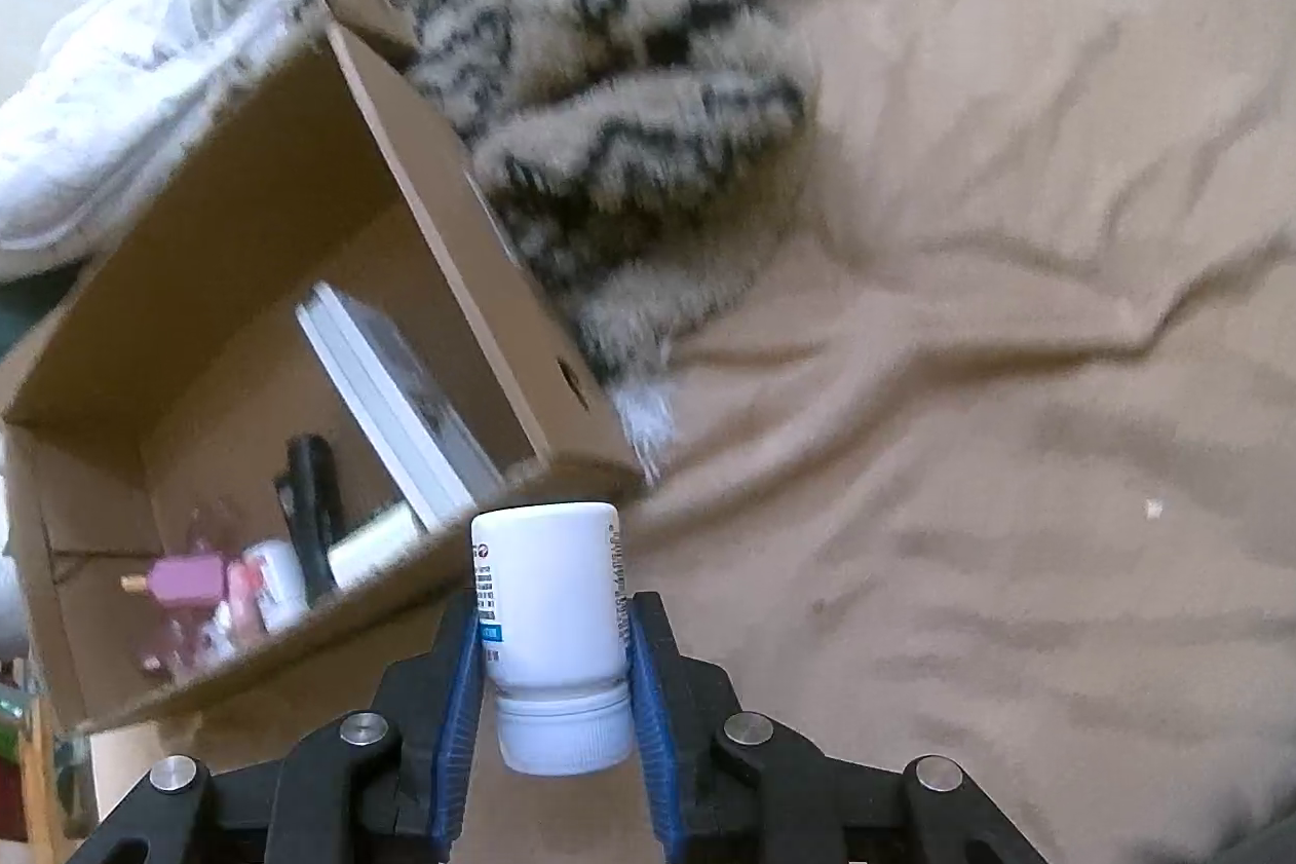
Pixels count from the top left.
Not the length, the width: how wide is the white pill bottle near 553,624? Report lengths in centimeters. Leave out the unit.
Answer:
2.5
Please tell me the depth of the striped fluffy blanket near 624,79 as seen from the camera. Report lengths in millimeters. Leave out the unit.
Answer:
218
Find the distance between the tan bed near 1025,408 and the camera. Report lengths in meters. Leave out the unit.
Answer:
0.155
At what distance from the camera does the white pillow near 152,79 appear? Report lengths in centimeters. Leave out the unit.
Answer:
49.2
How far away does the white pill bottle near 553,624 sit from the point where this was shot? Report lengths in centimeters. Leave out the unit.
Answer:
10.0
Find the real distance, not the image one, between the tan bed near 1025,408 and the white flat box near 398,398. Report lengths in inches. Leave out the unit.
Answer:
8.2
